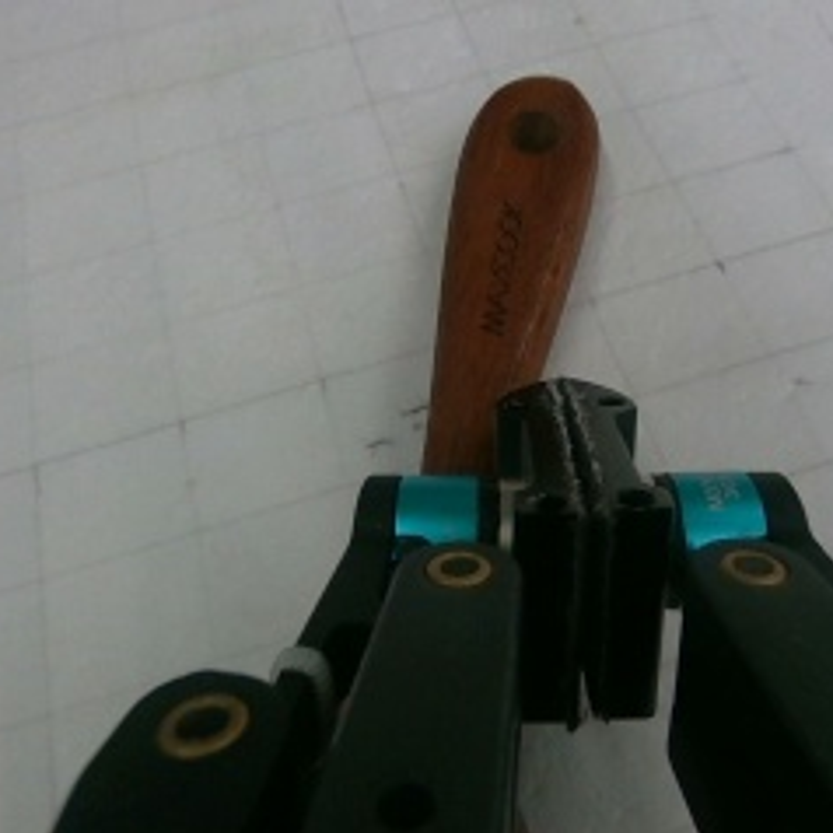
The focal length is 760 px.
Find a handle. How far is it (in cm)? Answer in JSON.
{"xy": [526, 162], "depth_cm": 12.2}
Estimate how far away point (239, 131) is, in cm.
14.8
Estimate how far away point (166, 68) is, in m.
0.157
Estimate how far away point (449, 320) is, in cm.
11.4
